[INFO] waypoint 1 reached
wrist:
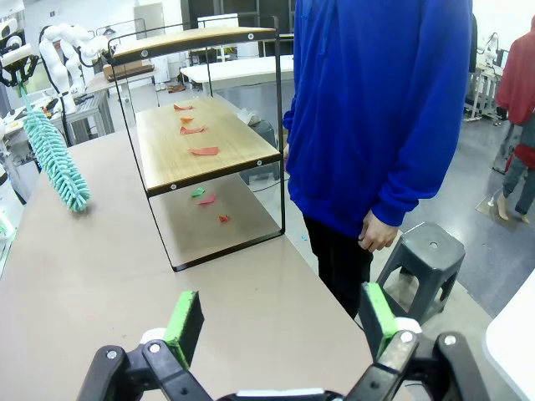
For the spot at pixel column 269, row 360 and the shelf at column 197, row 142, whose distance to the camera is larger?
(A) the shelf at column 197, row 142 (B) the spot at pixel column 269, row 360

(A)

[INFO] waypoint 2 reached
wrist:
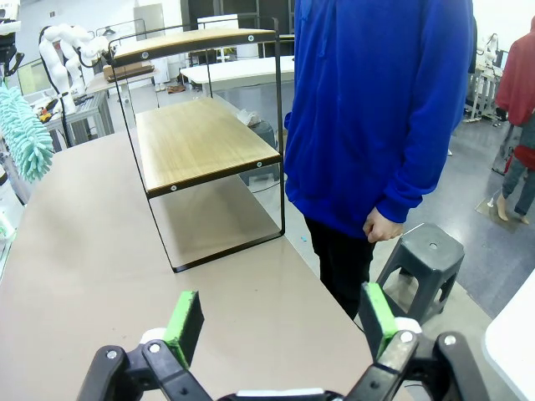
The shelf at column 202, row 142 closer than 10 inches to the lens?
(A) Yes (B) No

(B)

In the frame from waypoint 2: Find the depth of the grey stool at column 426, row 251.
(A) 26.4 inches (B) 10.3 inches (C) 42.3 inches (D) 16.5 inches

(C)

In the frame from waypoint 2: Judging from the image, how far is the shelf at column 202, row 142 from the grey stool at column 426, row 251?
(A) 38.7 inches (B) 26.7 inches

(A)

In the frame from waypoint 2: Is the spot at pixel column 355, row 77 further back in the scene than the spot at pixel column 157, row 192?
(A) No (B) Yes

(B)

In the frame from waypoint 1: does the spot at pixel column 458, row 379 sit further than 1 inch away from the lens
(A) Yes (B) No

(A)

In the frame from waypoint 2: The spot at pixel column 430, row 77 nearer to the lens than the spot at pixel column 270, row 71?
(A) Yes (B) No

(A)

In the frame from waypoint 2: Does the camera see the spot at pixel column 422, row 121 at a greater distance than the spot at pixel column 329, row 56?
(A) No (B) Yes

(A)

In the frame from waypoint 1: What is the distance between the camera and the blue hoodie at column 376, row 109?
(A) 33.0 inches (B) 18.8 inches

(B)

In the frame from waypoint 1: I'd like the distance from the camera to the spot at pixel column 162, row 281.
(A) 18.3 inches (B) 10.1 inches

(A)

